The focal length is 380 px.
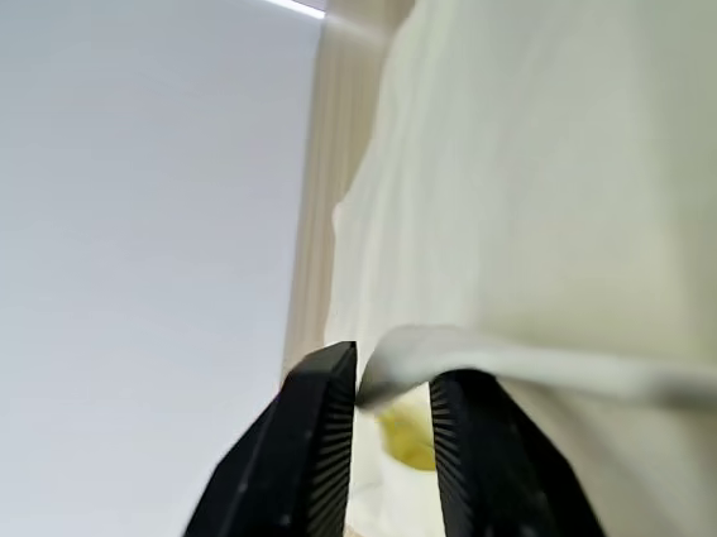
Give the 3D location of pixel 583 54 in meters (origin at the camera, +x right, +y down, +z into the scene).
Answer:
(0.090, -0.085, 0.156)

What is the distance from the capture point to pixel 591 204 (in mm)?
140

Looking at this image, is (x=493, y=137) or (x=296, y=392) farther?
(x=493, y=137)

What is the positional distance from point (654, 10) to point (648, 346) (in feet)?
0.379

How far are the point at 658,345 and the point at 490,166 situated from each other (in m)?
0.115

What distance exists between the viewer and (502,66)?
0.655 feet

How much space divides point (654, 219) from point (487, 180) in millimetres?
84

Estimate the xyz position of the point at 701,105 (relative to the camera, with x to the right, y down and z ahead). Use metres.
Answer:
(0.104, -0.049, 0.115)

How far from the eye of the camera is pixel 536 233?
0.520ft

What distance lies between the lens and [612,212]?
5.20 inches

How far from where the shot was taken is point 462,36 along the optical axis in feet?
0.768

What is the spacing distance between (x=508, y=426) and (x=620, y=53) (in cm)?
15.0

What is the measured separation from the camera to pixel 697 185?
11.1 centimetres

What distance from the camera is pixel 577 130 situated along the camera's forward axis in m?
0.153

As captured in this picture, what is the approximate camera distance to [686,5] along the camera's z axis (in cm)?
12.4

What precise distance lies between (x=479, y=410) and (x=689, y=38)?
0.464 ft

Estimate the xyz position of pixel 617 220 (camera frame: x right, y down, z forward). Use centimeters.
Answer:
(9.0, -1.7, 13.0)

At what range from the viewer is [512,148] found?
0.599 feet

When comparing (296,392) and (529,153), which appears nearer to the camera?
(296,392)
